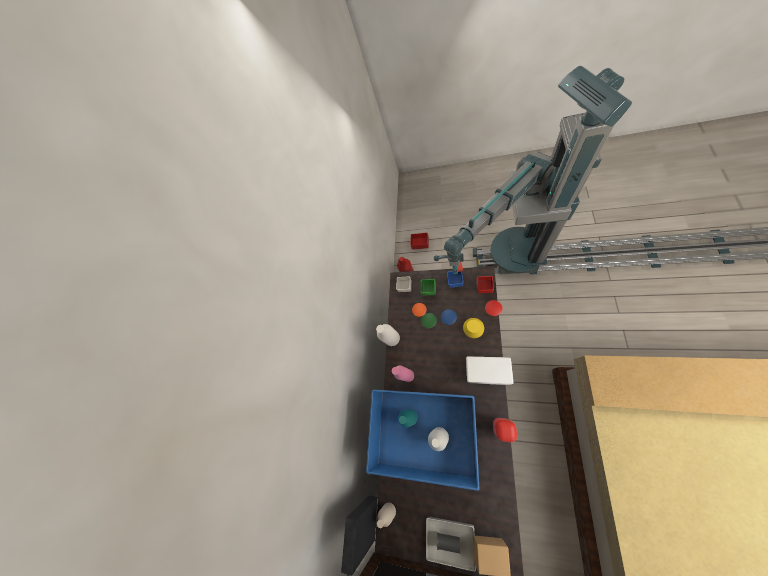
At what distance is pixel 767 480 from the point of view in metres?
1.235

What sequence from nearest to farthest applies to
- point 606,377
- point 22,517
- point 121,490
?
point 22,517 → point 121,490 → point 606,377

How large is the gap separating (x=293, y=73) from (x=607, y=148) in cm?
303.1

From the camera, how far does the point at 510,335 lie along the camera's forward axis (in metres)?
2.308

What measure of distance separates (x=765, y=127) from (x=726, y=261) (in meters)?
1.405

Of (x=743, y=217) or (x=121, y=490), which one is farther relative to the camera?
(x=743, y=217)

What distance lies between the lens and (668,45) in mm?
2004

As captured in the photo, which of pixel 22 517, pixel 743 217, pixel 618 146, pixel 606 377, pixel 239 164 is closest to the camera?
pixel 22 517

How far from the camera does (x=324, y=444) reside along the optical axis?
133.5 centimetres

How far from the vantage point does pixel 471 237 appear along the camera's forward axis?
1.319 metres

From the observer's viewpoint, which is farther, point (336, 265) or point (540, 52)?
point (540, 52)

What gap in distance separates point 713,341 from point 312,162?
2941 millimetres

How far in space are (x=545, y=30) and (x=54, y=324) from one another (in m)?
3.007

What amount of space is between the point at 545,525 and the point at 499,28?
137.92 inches

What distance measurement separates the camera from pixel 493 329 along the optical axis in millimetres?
1551

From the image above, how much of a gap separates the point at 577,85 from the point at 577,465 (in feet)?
6.803

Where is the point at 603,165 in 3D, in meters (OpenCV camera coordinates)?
(2.133, -1.191, 2.628)

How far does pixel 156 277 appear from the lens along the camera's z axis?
636mm

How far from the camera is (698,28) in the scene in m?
1.905

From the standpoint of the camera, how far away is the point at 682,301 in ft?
6.760

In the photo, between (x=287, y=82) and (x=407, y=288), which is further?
(x=407, y=288)

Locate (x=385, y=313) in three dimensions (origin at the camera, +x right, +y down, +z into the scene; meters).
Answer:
(0.014, 0.234, 2.481)

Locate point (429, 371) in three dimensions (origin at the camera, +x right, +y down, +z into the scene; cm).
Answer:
(26.3, 48.3, 156.5)
